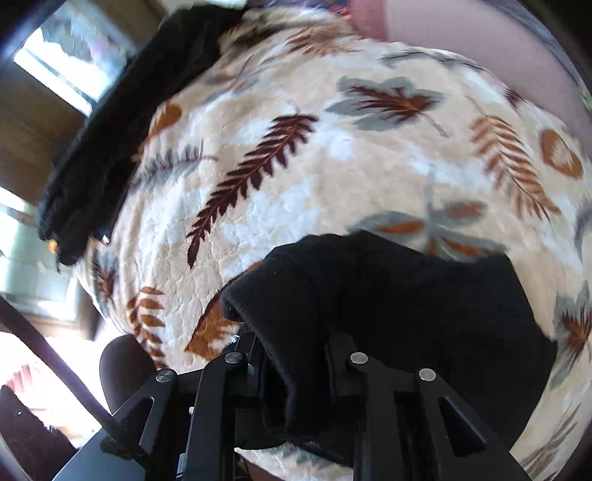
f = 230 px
<question>What's the depth of the point at (x=107, y=202) in this frame?</question>
<answer>~298 mm</answer>
<question>Camera-to-point at (x=257, y=110) range?</question>
<answer>~256 mm</answer>
<question>Estimate the camera's range to the point at (x=158, y=125).</question>
<answer>~289 mm</answer>
<question>Depth-wise, which is further back, the point at (x=110, y=324) or the point at (x=254, y=221)?</question>
<answer>the point at (x=110, y=324)</answer>
<question>From the camera, how far is the point at (x=179, y=365)?</question>
<answer>~205 mm</answer>
<question>what is distance of the point at (x=190, y=192) to the camera</question>
<answer>~246 mm</answer>
<question>Work out how far the point at (x=254, y=221) is from the point at (x=257, y=110).</question>
<answer>~162 mm</answer>
<question>Length of the straight line joining the point at (x=107, y=202) and the point at (x=190, y=192)?</question>
<answer>~213 mm</answer>
